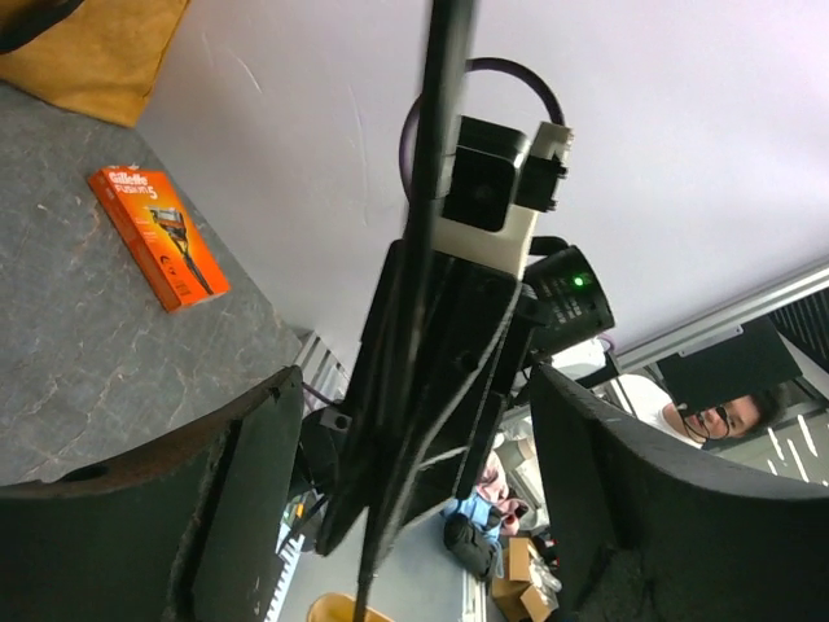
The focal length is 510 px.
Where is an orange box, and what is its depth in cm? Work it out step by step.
Pixel: (139, 200)
Edges: (119, 166), (201, 301)
Apparent span = √((201 − 119)² + (301 − 166)²) = 158 px
Physical span ≈ 18.3 cm
Distance = focal length × physical span / apparent span = 510 × 18.3 / 158 = 59.1 cm
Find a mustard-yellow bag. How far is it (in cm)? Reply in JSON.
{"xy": [87, 57], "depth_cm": 55.4}
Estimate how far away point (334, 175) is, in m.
0.743
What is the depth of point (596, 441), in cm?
9.1
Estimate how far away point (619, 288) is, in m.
0.779
